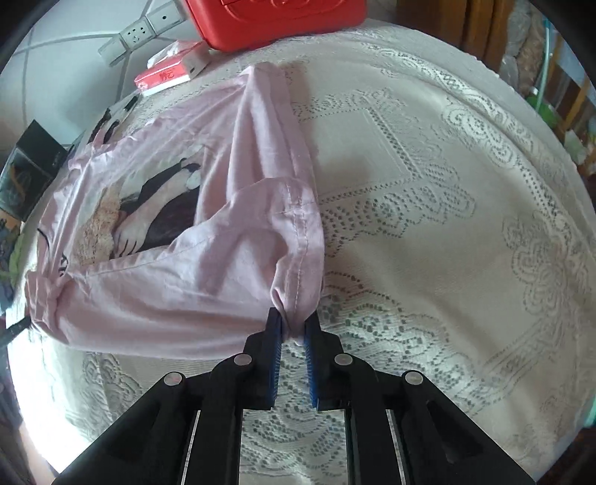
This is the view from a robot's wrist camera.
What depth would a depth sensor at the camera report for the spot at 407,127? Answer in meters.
Roughly 0.164 m.
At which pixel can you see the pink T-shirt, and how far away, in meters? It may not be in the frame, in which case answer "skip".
156,283, 0.145 m
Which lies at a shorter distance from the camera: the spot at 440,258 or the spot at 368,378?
The closer one is the spot at 368,378.
